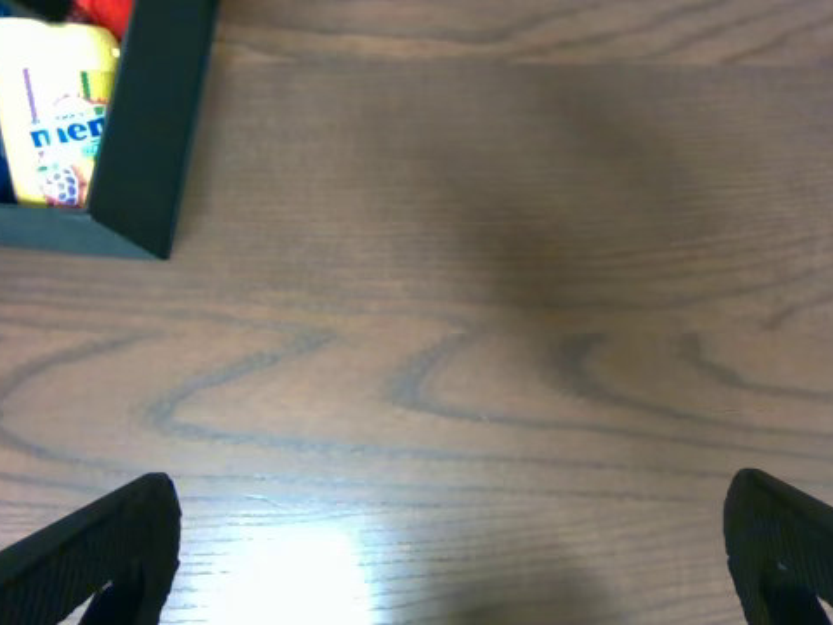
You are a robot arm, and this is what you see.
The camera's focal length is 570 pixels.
Is the tool tip left of the box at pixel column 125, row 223?
no
Advance the TCP 0.1 metres along its approach direction: would it remain short of the box?
yes
